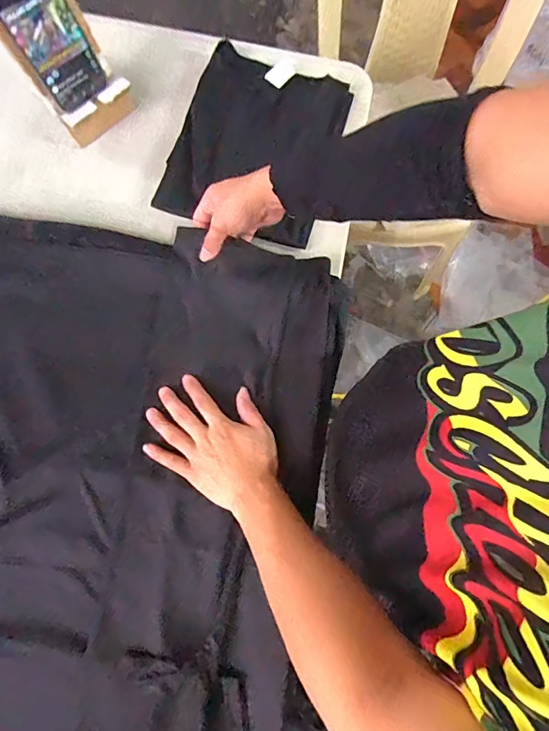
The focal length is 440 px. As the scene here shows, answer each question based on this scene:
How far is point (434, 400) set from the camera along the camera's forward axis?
321 millimetres

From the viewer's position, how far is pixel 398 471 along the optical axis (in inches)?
14.61

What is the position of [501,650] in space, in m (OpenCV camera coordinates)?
(0.107, 0.134, 0.216)

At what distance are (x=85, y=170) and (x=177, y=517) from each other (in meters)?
0.499

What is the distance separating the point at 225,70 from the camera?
0.659 meters

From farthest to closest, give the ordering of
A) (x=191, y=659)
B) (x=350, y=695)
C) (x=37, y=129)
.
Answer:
(x=37, y=129) → (x=191, y=659) → (x=350, y=695)

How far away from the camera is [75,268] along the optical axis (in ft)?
1.830

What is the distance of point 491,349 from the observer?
27.0 centimetres

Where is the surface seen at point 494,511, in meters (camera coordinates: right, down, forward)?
(0.123, 0.081, 0.253)

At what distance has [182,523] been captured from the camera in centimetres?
52.1

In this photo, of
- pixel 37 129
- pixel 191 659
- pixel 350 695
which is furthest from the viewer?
pixel 37 129

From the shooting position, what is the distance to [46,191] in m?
0.631

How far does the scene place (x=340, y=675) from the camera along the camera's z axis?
0.295 metres

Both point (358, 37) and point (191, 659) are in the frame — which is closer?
point (191, 659)

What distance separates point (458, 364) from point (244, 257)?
1.116 feet

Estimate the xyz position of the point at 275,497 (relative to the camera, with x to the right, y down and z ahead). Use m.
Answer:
(0.001, 0.134, 0.458)

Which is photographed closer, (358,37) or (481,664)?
(481,664)

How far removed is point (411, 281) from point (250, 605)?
1.175 meters

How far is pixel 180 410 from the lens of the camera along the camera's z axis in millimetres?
521

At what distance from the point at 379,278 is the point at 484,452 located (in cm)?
124.2

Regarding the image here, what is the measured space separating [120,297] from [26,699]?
45.0 cm

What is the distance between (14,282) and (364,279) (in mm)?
1094
